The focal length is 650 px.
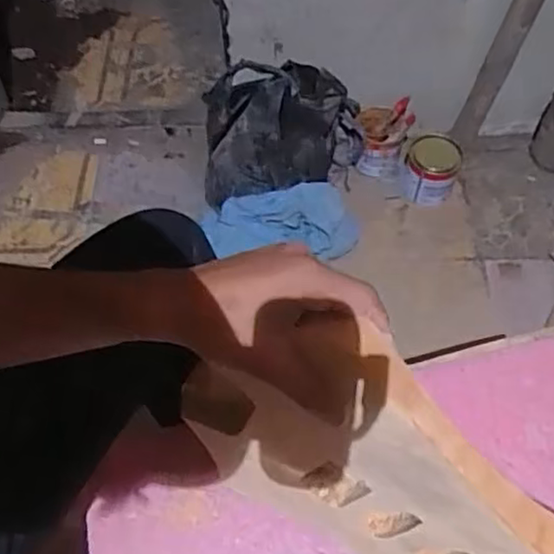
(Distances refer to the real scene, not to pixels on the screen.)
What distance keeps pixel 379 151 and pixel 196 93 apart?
1.618 ft

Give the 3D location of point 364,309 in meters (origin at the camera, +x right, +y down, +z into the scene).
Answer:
(0.053, 0.019, 0.394)

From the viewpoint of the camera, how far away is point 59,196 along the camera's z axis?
1.368 metres

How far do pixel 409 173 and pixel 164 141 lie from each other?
54.3 centimetres

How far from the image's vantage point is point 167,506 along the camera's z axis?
0.646 m

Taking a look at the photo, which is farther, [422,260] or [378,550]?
[422,260]

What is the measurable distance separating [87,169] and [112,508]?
3.162 feet

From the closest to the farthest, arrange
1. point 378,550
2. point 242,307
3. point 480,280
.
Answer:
point 242,307 < point 378,550 < point 480,280

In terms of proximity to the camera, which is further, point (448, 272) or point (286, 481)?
point (448, 272)

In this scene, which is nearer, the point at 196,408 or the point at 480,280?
the point at 196,408

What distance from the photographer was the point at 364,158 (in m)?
1.382

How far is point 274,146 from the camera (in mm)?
1189

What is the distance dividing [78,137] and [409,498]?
1227 mm

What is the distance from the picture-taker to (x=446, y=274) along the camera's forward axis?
131.1 centimetres

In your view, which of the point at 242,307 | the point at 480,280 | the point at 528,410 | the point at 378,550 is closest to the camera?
the point at 242,307

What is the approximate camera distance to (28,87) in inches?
63.35

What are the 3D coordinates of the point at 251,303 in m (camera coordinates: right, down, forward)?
(-0.015, 0.015, 0.382)

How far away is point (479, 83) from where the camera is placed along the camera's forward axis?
131.4cm

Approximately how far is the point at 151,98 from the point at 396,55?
0.586 meters

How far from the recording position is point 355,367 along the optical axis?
0.383 meters

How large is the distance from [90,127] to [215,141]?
39.8 cm

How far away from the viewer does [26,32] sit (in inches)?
64.79

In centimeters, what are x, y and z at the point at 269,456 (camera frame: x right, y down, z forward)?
(-0.6, 14.3, 52.5)
